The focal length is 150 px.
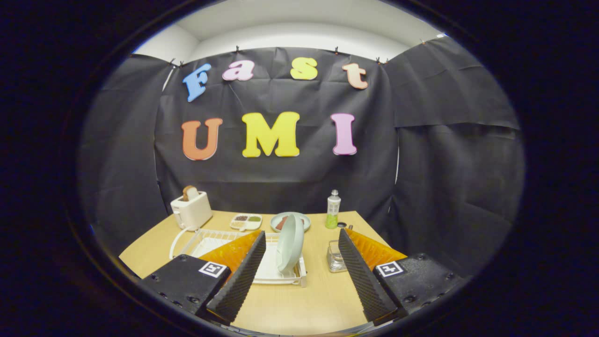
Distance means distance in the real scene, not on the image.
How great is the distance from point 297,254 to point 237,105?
91.7cm

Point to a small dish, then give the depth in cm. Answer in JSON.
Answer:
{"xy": [246, 221], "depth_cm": 68.2}

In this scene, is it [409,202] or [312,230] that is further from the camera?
[409,202]

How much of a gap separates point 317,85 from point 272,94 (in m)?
0.29

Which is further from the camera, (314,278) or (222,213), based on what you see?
(222,213)

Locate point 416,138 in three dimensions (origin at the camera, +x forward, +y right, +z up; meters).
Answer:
(0.693, 0.674, 0.234)

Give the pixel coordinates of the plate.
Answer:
(290,243)

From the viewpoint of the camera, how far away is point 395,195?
0.91m

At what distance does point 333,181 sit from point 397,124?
0.65 meters

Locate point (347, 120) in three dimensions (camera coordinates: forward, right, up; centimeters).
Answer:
(85.8, 27.2, 37.6)

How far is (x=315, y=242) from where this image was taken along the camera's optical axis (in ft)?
1.80

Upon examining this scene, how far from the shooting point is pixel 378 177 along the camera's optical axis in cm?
93.4

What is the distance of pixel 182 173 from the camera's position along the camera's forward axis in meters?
0.77

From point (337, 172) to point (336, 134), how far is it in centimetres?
26.6

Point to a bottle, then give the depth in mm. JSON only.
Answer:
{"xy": [332, 209], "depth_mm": 646}

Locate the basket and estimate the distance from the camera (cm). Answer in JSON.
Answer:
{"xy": [336, 257], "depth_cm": 35.0}

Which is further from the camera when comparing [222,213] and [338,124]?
[338,124]

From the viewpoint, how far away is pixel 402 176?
2.788ft

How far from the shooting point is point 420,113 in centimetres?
60.6

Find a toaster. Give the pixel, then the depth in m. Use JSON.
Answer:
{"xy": [192, 209], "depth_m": 0.521}

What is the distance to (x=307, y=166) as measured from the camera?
35.05 inches

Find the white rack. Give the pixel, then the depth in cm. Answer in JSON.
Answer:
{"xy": [210, 241], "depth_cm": 44.6}

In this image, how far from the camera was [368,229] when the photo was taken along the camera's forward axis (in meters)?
0.62
